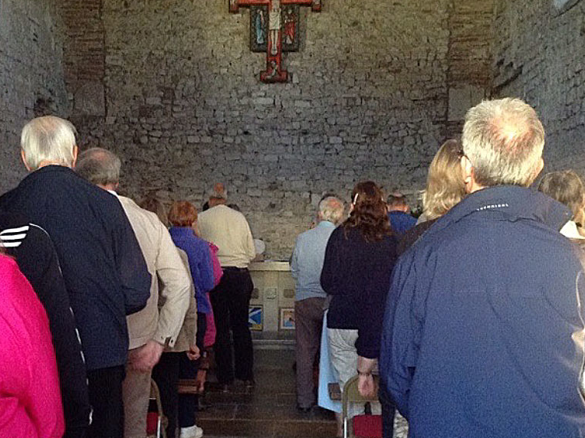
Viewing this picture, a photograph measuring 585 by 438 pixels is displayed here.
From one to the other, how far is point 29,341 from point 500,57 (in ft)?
30.9

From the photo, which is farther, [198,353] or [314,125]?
[314,125]

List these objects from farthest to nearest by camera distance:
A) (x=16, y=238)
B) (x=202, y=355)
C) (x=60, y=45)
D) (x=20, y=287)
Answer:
(x=60, y=45)
(x=202, y=355)
(x=16, y=238)
(x=20, y=287)

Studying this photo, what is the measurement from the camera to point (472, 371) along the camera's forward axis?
5.38 feet

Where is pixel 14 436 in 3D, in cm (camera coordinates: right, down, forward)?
(-52, 41, 130)

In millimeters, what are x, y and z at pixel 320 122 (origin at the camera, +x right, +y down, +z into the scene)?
(402, -1414, 10602)

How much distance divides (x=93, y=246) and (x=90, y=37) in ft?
28.5

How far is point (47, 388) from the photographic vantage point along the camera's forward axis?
1.37 metres

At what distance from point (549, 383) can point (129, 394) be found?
175 cm

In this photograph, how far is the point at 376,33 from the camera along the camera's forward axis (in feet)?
34.7

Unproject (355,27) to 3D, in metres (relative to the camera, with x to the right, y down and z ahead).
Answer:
(0.89, -2.76, 10.57)

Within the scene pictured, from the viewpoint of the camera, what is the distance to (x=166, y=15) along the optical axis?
10383 millimetres

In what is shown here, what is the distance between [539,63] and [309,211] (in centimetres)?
385

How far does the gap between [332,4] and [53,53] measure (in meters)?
4.03

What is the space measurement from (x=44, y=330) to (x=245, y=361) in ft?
13.8

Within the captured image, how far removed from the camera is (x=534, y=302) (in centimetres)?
165

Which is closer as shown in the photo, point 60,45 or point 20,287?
point 20,287

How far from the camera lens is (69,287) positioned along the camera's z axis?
2.25m

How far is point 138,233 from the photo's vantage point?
9.62 ft

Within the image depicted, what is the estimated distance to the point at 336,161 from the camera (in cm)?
1062

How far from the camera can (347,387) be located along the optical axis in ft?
10.4

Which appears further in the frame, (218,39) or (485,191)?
(218,39)

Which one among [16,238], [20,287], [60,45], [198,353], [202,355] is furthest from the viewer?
[60,45]
